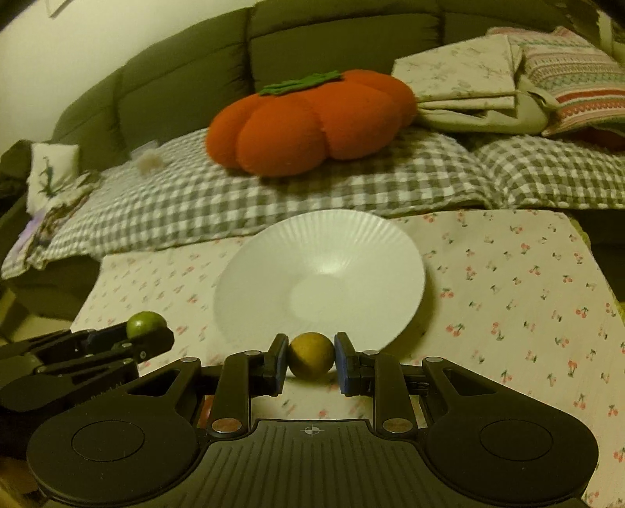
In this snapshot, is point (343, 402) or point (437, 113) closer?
point (343, 402)

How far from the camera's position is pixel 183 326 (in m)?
0.328

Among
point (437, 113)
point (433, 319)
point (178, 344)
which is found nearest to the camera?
point (433, 319)

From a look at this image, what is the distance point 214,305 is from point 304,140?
9.06 inches

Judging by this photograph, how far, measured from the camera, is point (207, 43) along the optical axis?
696 mm

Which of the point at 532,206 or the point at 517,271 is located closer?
the point at 517,271

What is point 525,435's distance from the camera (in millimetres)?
44

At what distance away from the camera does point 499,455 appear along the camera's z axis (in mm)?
41

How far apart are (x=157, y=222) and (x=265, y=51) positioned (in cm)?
64.8

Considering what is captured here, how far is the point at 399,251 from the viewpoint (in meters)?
0.288

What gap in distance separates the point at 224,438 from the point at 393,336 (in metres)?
0.182

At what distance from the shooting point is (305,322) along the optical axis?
290 mm

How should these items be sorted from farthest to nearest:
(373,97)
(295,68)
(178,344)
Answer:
(295,68)
(373,97)
(178,344)

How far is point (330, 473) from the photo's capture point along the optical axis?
44 millimetres

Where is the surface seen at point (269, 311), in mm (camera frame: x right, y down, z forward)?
(-46, 42, 302)

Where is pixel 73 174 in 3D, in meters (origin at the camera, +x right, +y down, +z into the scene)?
(-1.016, -0.406, 0.872)

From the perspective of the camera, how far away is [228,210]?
1.371 ft

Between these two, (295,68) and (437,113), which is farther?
(295,68)

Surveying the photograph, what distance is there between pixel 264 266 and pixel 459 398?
29.0 cm

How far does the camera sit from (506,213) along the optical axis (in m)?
0.312

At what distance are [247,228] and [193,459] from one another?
15.13 inches

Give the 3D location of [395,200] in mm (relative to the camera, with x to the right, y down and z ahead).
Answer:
(108, -92, 365)

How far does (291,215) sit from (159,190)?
11.01 inches
